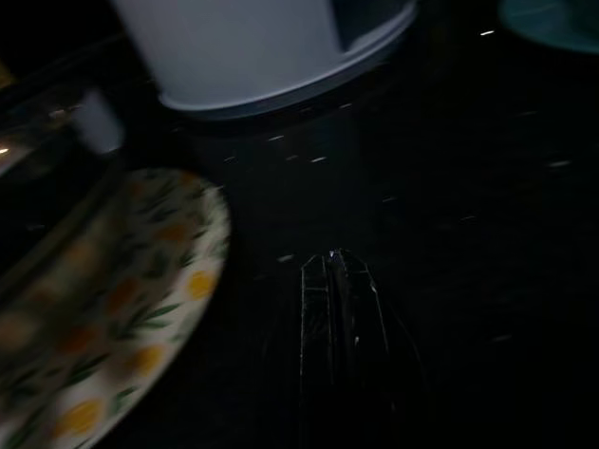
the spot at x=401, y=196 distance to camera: 7.0 inches
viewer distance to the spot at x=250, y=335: 5.7 inches
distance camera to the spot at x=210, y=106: 11.3 inches
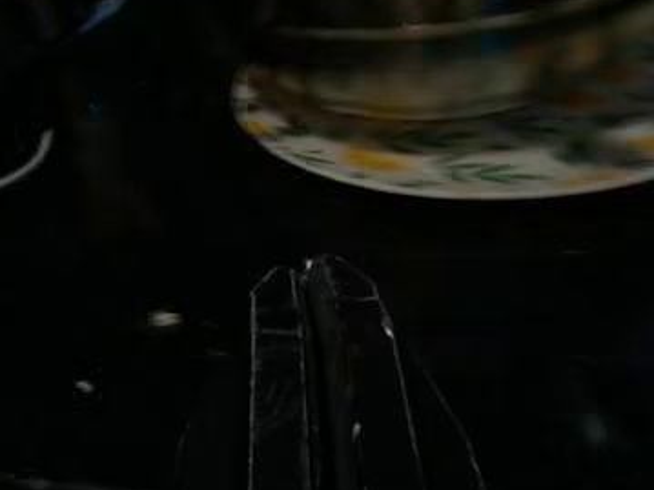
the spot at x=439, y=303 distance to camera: 7.8 inches
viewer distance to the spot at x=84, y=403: 7.2 inches
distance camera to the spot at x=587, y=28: 9.2 inches
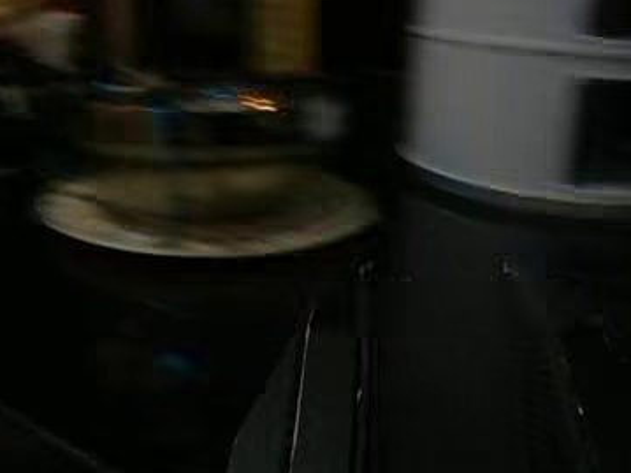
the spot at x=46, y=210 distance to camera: 16.7 inches
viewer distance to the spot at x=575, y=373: 3.1 inches
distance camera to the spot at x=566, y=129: 19.5 inches
